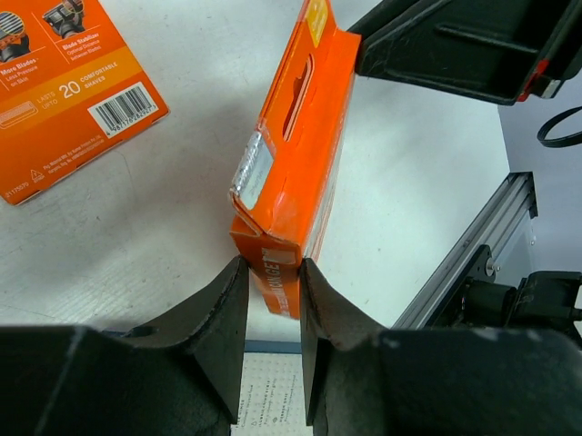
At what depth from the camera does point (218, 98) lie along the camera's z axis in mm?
265

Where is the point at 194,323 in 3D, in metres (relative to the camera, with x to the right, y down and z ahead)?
(-0.021, 0.023, 0.079)

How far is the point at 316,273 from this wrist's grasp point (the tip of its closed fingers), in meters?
0.031

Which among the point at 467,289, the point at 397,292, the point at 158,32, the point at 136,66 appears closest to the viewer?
the point at 136,66

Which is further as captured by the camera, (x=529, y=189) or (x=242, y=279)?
(x=529, y=189)

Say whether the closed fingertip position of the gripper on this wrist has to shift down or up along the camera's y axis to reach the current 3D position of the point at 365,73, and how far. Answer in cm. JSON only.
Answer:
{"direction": "up", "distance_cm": 8.1}

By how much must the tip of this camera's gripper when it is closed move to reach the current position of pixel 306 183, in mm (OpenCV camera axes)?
(11, -30, -27)

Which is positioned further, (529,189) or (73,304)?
(529,189)

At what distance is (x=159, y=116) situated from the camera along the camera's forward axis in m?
0.214

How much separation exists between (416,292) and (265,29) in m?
0.342

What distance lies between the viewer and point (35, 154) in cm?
17.6

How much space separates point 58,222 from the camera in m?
0.204

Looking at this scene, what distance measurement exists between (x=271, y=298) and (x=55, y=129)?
141mm

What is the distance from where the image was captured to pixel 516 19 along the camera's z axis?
15.5 centimetres

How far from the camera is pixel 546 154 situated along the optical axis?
0.632 metres

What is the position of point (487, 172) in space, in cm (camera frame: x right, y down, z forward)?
(31.6, -7.9, 56.3)

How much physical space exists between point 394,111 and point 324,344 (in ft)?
1.261

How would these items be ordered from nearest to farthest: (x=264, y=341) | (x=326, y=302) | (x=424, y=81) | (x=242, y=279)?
1. (x=326, y=302)
2. (x=242, y=279)
3. (x=424, y=81)
4. (x=264, y=341)

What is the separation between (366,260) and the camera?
379mm

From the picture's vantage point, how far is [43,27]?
17.6 cm

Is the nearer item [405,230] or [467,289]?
[405,230]

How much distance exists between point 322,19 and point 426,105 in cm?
35.5

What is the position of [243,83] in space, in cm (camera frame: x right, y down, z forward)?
(-3.6, -10.8, 27.8)

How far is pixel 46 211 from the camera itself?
0.200 m

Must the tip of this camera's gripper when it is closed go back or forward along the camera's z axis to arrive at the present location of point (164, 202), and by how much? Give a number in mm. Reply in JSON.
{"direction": "forward", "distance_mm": 93}

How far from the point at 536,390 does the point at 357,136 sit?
1.157 feet

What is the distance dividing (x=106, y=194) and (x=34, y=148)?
0.051 meters
